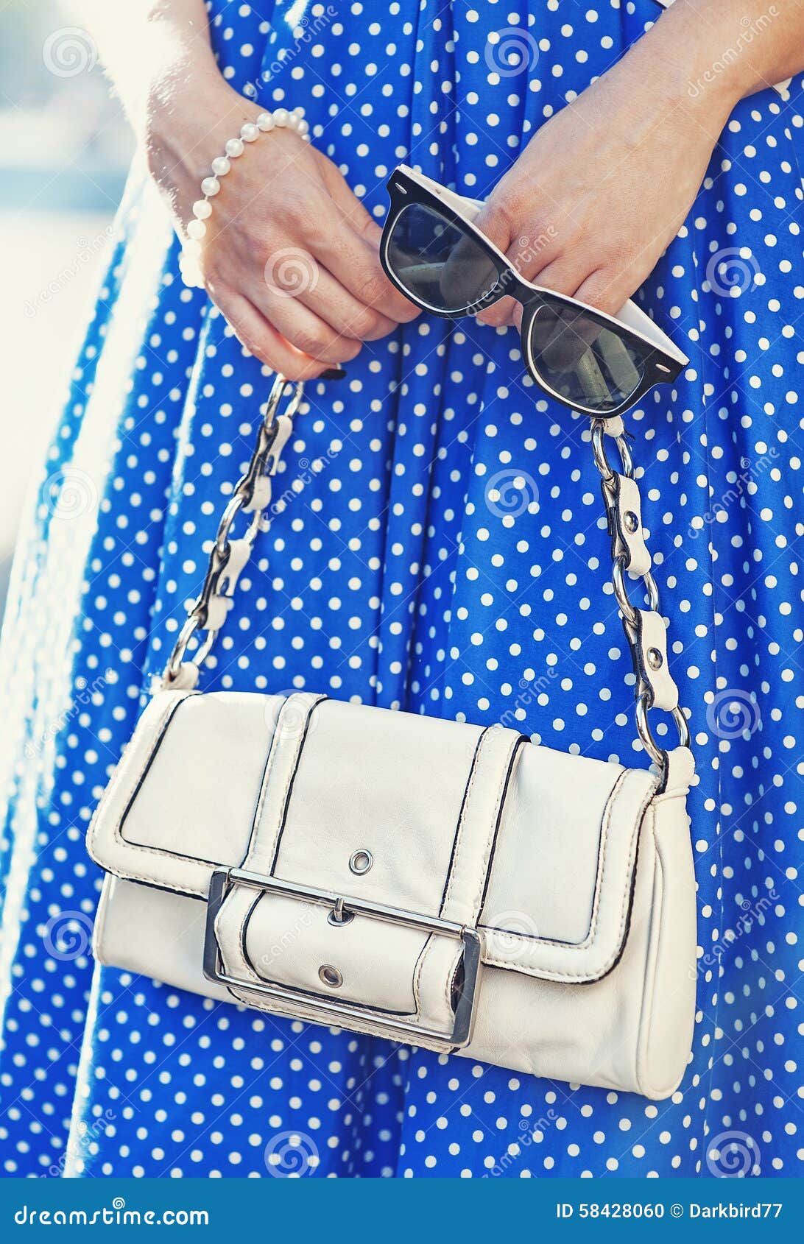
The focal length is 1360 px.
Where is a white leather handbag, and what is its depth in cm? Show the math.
Pixel: (412, 851)
Edge pixels: (118, 766), (691, 935)
Size in the image = sqrt((691 - 118)^2 + (935 - 766)^2) = 597 px
True size ≈ 23.9 cm
Distance = focal length * true size / size in the image = 1360 * 23.9 / 597 = 54.4 cm
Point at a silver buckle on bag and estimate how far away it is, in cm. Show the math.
Pixel: (344, 913)
Edge pixels: (207, 908), (473, 998)
Size in the image = sqrt((473 - 207)^2 + (998 - 908)^2) = 281 px
True size ≈ 11.1 cm
Distance = focal length * true size / size in the image = 1360 * 11.1 / 281 = 53.7 cm
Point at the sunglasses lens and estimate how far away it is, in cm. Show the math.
Pixel: (584, 357)
Edge pixels: (533, 321), (634, 392)
Size in the image = sqrt((634 - 533)^2 + (392 - 321)^2) = 123 px
True size ≈ 4.9 cm
Distance = focal length * true size / size in the image = 1360 * 4.9 / 123 = 54.2 cm
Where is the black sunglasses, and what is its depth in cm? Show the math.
Pixel: (549, 319)
Edge pixels: (389, 214), (649, 389)
Size in the image = sqrt((649 - 389)^2 + (389 - 214)^2) = 313 px
True size ≈ 12.4 cm
Distance = focal length * true size / size in the image = 1360 * 12.4 / 313 = 53.9 cm
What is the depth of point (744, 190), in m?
0.573
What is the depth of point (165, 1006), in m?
0.603
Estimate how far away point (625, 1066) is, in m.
0.510
